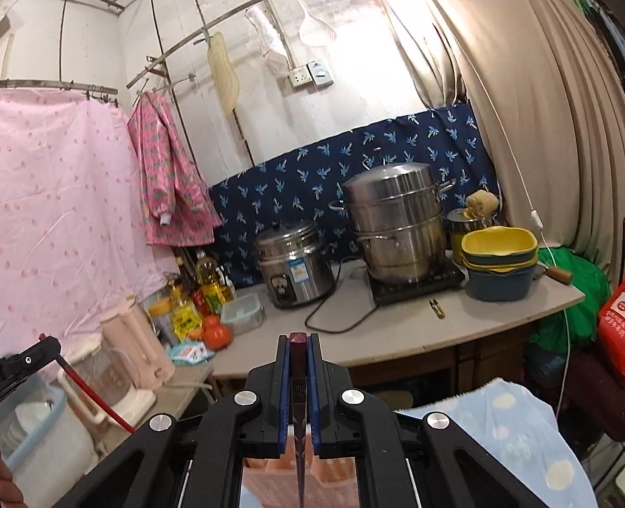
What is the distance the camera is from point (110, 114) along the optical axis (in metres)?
0.880

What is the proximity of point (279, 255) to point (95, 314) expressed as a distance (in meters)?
0.676

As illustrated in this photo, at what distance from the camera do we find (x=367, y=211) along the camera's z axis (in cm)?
72.6

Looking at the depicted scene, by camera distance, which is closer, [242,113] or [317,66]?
[317,66]

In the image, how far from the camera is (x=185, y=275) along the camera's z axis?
40.56 inches

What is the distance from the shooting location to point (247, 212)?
115.2 centimetres

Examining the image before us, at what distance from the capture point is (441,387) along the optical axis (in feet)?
2.707

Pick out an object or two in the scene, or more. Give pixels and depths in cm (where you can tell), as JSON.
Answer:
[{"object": "basket", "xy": [333, 484], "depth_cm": 24.0}, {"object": "dark maroon chopstick", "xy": [300, 457]}]

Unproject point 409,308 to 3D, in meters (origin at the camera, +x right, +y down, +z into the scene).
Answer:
(0.270, 0.146, 0.718)

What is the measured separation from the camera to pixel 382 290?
30.72 inches

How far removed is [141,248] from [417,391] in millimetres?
1276

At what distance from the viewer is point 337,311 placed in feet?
2.728

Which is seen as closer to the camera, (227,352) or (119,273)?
(227,352)

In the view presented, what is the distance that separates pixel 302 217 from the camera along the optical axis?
3.690 feet

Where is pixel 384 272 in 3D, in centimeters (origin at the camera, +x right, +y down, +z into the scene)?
(20.8, 5.3, 77.9)

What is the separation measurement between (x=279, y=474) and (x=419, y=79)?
1318 mm

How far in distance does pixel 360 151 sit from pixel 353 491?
3.376 feet

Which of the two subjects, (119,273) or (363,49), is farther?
(363,49)
